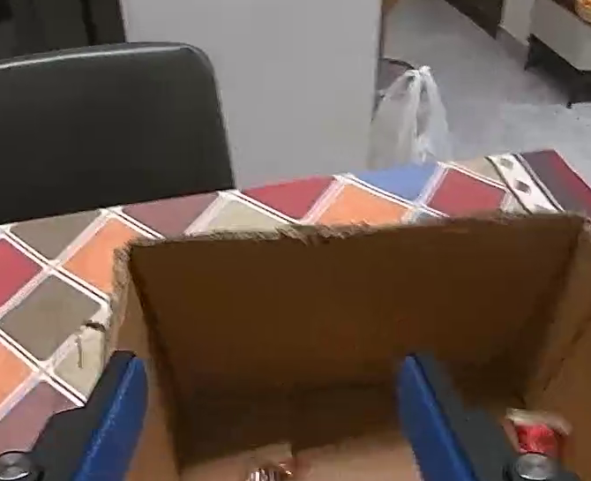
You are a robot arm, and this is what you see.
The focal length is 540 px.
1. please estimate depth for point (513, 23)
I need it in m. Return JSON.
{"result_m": 2.30}
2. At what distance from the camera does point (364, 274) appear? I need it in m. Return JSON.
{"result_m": 0.26}
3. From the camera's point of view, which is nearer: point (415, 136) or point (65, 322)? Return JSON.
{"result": "point (65, 322)"}
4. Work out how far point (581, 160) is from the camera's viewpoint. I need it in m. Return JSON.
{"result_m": 1.76}
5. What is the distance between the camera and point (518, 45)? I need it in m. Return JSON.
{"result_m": 2.31}
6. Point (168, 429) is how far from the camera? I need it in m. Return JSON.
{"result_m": 0.28}
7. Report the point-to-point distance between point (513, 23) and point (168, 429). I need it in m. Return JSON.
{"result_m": 2.57}
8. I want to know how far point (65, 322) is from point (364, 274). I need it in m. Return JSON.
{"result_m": 0.25}
